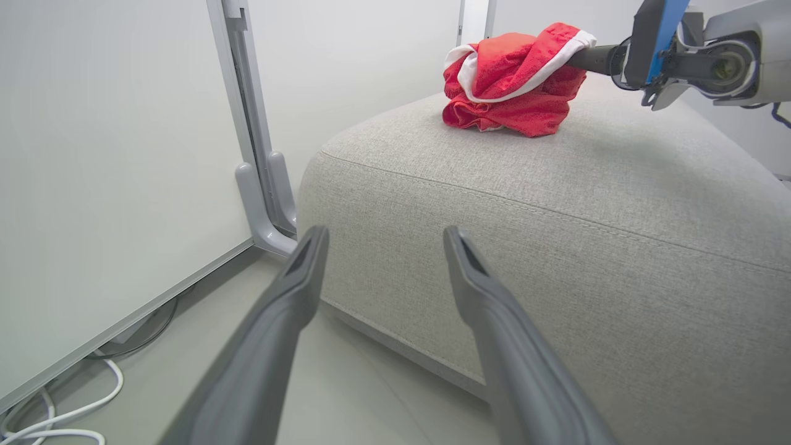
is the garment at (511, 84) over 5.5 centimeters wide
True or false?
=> true
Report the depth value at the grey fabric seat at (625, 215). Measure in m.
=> 0.236 meters
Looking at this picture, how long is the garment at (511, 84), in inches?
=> 5.9 inches
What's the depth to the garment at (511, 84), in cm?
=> 30.0 centimeters
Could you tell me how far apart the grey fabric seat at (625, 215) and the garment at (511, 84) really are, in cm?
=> 16.1 centimeters
